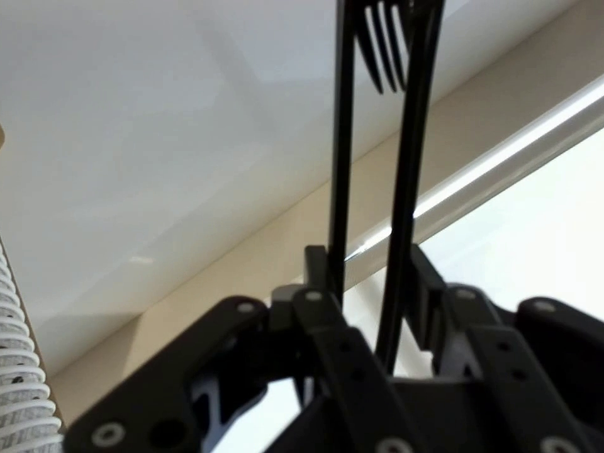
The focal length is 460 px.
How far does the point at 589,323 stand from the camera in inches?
4.63

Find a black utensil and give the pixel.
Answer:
[342, 158]

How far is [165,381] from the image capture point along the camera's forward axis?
9.1cm

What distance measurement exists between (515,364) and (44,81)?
338mm

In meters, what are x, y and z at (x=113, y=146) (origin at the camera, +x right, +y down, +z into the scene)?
(-0.173, -0.074, 0.415)

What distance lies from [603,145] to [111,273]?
2.499 feet

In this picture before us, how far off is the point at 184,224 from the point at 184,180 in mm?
118

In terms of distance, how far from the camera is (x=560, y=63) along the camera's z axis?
27.96 inches

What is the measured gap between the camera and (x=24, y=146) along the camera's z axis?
354 mm

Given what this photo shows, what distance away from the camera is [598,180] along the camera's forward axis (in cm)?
73.2

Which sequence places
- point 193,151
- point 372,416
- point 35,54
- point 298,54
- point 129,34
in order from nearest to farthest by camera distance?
point 372,416
point 35,54
point 129,34
point 298,54
point 193,151

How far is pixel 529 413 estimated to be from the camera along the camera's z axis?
0.08 m

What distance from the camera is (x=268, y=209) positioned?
2.493 ft

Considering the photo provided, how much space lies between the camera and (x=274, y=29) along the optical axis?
394mm

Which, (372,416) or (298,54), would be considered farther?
(298,54)

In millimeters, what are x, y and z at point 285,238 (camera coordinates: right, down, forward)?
(-30, 21, 795)

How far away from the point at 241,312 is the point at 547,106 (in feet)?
2.40

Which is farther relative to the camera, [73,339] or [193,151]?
[73,339]
